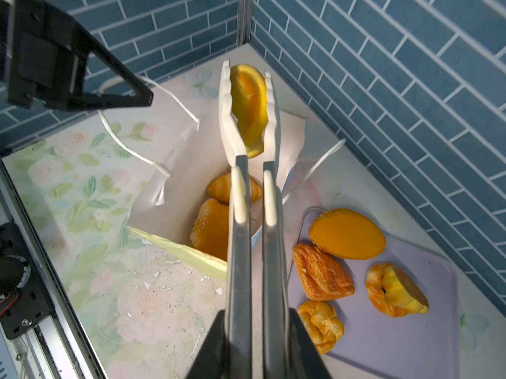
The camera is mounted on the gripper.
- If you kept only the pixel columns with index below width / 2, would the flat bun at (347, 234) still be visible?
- No
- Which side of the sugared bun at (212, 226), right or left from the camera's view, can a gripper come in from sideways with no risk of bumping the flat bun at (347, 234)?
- Left
